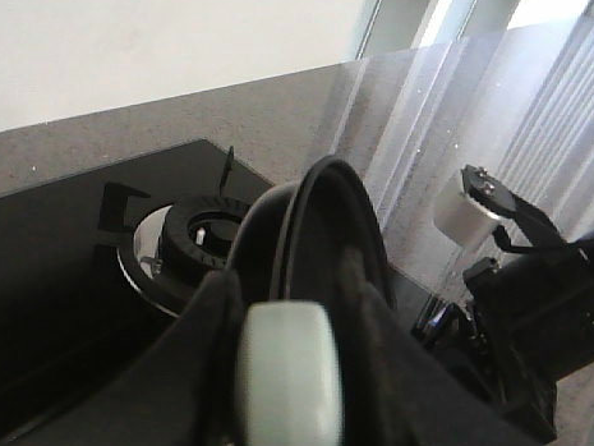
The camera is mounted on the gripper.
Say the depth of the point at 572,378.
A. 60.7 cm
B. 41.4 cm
A
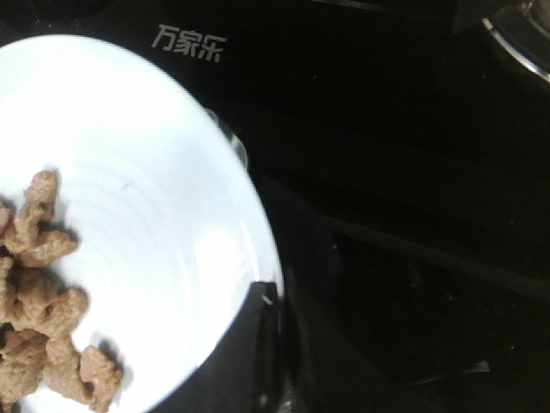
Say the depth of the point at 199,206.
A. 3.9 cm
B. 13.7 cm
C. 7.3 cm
B
